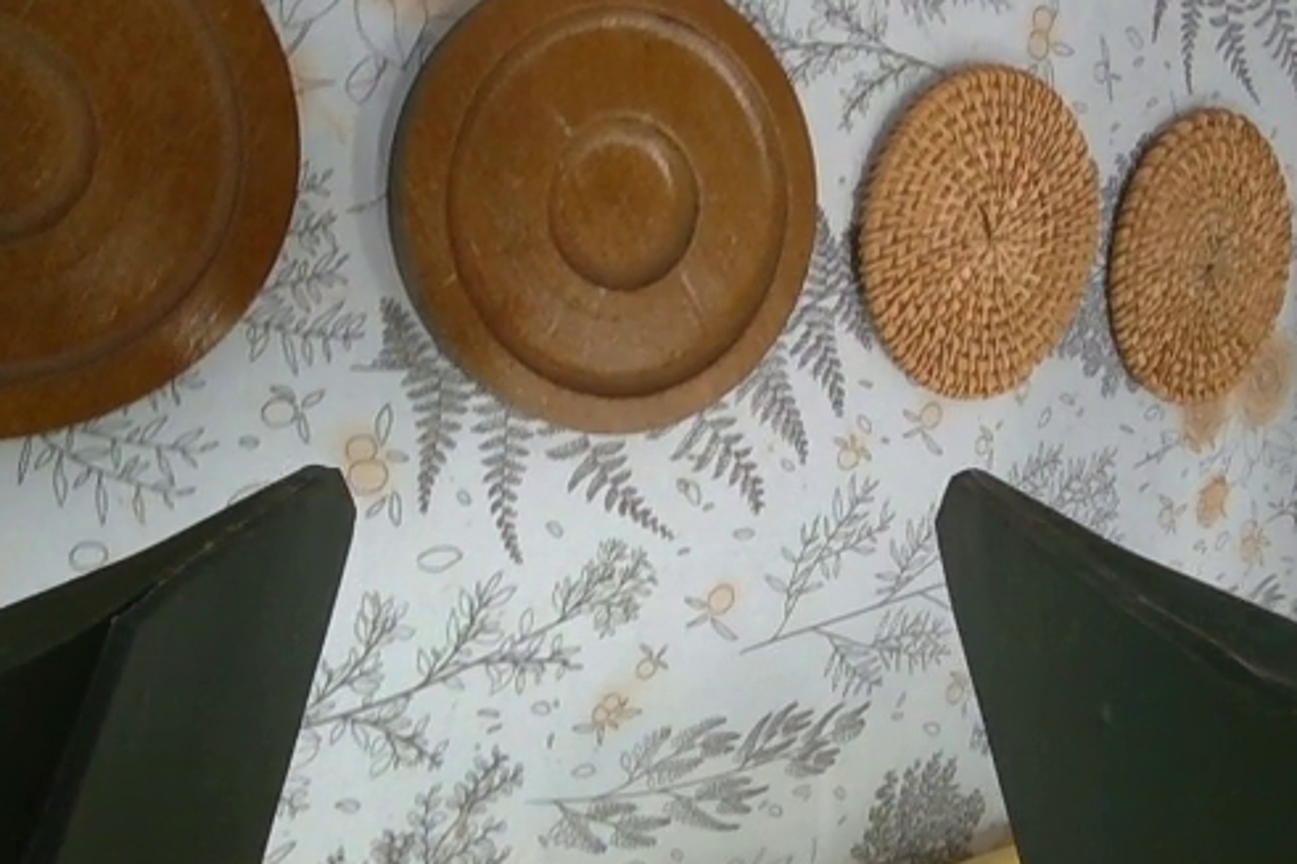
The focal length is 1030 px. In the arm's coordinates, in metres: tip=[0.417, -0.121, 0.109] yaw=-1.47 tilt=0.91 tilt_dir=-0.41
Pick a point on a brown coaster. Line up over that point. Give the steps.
Brown coaster: at (59, 104)
Spot straight below the gripper: (418, 401)
Error right in the image ≈ -0.066 m
Error up in the image ≈ 0.060 m
Image right, in the arm's axes = (cos(yaw), sin(yaw)) = (cos(-1.47), sin(-1.47)) = (0.101, -0.995)
Image up, in the arm's axes = (-sin(yaw), cos(yaw)) = (0.995, 0.101)
Move = error right × image right + error up × image up = -0.066 × (0.101, -0.995) + 0.060 × (0.995, 0.101) = (0.053, 0.072) m
Target = tip + move = (0.417, -0.121) + (0.053, 0.072) = (0.470, -0.049) m
Length of the move = √(0.053² + 0.072²) = 0.089 m
Lined up already (within 0.02 m)? 0.089 ≥ 0.02, so no
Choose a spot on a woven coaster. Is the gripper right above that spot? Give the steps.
Woven coaster: at (981, 228)
Spot straight below the gripper: (418, 401)
Error right in the image ≈ 0.169 m
Error up in the image ≈ 0.040 m
Image right, in the arm's axes = (cos(yaw), sin(yaw)) = (cos(-1.47), sin(-1.47)) = (0.101, -0.995)
Image up, in the arm's axes = (-sin(yaw), cos(yaw)) = (0.995, 0.101)
Move = error right × image right + error up × image up = 0.169 × (0.101, -0.995) + 0.040 × (0.995, 0.101) = (0.057, -0.164) m
Target = tip + move = (0.417, -0.121) + (0.057, -0.164) = (0.474, -0.285) m
Length of the move = √(0.057² + (-0.164)²) = 0.174 m
Lined up (within 0.02 m)? 0.174 ≥ 0.02, so no
